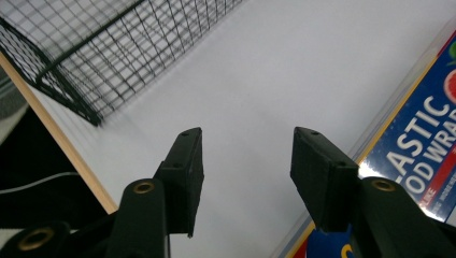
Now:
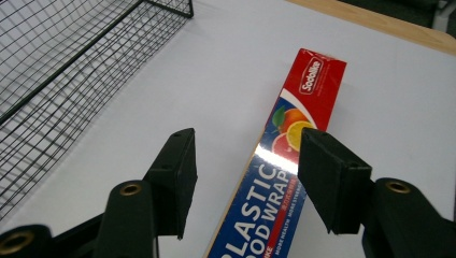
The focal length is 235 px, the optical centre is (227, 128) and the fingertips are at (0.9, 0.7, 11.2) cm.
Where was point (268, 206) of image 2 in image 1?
[432, 146]
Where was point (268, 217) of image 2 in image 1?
[432, 157]
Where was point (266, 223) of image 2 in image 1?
[429, 162]
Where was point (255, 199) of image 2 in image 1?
[416, 133]
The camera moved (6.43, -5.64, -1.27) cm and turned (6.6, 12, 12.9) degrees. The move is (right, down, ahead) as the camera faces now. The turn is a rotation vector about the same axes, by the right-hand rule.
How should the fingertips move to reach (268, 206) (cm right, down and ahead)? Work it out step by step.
Match in image 1: (432, 146)
Lens distortion: small
Corrected for the turn = (432, 146) rotated by (-6.6, -12, -12.9) degrees = (361, 134)
Shift in x = 361 - 268 = 93 px
Pixels from centre = 361 - 227 = 134 px
Depth = (focal length × move right - pixels from centre × move ahead) / shift = (235 × 6.43 - 134 × (-1.27)) / 93 = (1511.05 - (-170.18)) / 93 = 1681.23 / 93 = 18.1 cm
Right of the camera = (x - centre x) × depth / focal length = (268 - 227) × 18.1 / 235 = 3.2 cm
Down from the camera = (y - centre y) × depth / focal length = (206 - 128) × 18.1 / 235 = 6.0 cm
From the fingertips = (right, down, depth) - fingertips = (3.2, 6.0, 18.1) - (0.9, 0.7, 11.2) = (2.3, 5.3, 6.9) cm
Between the fingers? no
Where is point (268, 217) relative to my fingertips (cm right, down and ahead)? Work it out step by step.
Match in image 1: (432, 157)
Lens distortion: small
Corrected for the turn = (432, 157) rotated by (-6.6, -12, -12.9) degrees = (363, 143)
Shift in x = 363 - 268 = 95 px
Pixels from centre = 363 - 227 = 136 px
Depth = (focal length × move right - pixels from centre × move ahead) / shift = (235 × 6.43 - 136 × (-1.27)) / 95 = (1511.05 - (-172.72)) / 95 = 1683.77 / 95 = 17.7 cm
Right of the camera = (x - centre x) × depth / focal length = (268 - 227) × 17.7 / 235 = 3.1 cm
Down from the camera = (y - centre y) × depth / focal length = (217 - 128) × 17.7 / 235 = 6.7 cm
From the fingertips = (right, down, depth) - fingertips = (3.1, 6.7, 17.7) - (0.9, 0.7, 11.2) = (2.2, 6.0, 6.5) cm
Between the fingers? no
